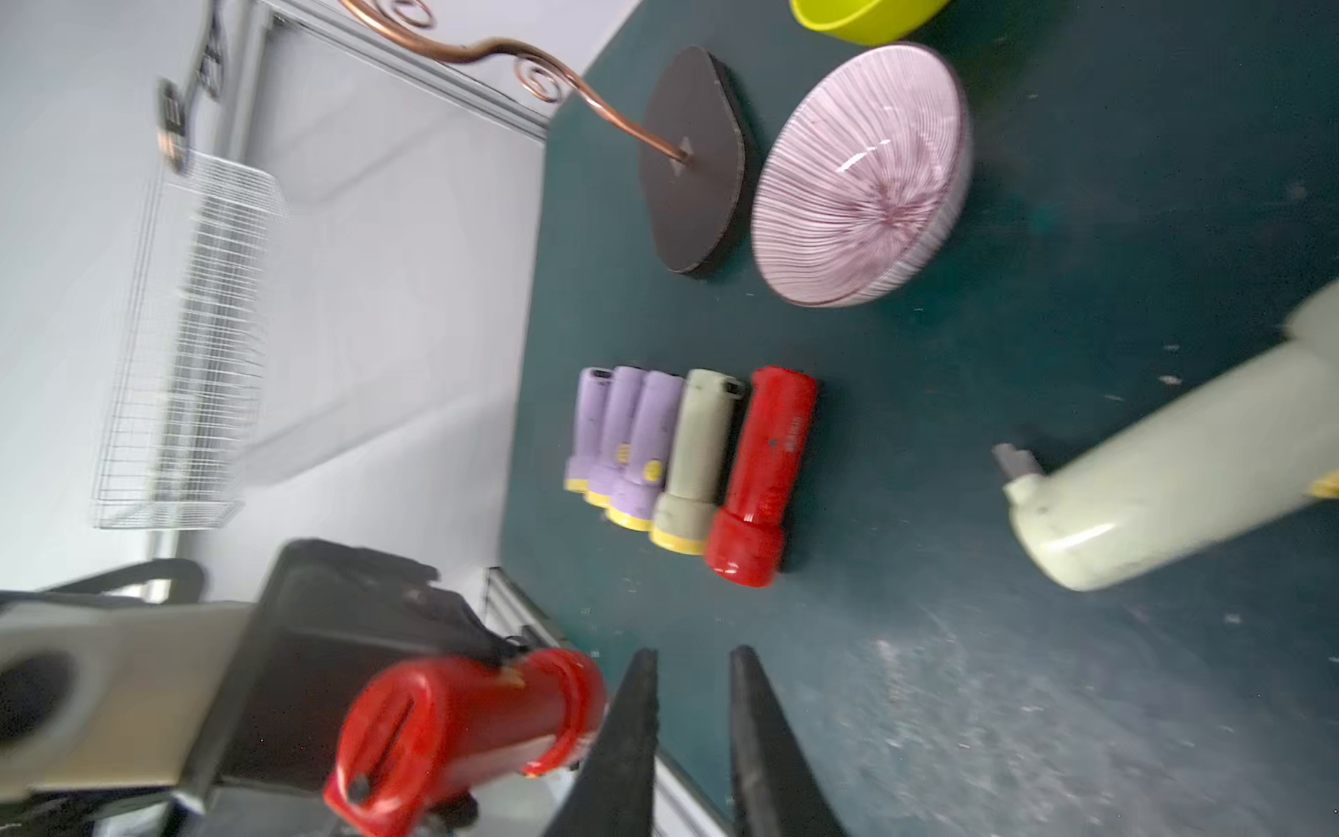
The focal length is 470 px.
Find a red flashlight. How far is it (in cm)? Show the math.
Pixel: (746, 542)
Edges: (734, 469), (793, 485)
Size in pixels = √((793 − 734)² + (485 − 469)²) = 61 px
Actual size ≈ 3.6 cm
Distance from the camera = focal length × actual size / size in pixels = 470 × 3.6 / 61 = 27.7 cm
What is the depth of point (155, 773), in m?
0.14
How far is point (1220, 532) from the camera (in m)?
0.14
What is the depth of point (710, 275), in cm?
39.9
